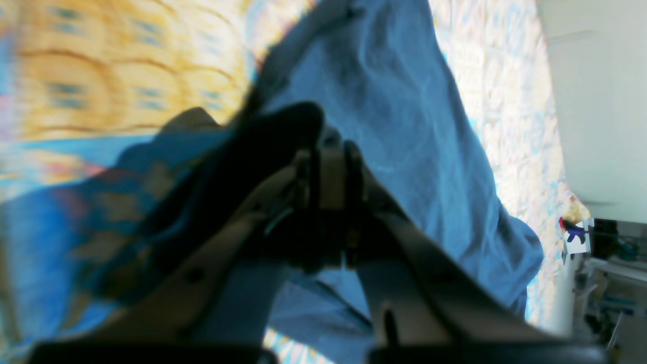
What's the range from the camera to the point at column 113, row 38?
around 12.6 centimetres

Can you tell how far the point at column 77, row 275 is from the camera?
around 12.1 centimetres

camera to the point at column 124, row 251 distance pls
around 13.2 centimetres

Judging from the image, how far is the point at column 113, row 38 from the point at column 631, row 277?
around 187.9 centimetres

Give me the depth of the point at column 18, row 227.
around 10.9 centimetres

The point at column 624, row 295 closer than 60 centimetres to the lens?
nope

